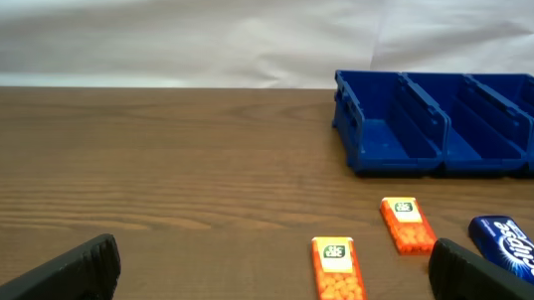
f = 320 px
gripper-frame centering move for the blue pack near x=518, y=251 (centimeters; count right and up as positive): +20.7, -13.5
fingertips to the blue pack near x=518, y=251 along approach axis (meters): 0.145
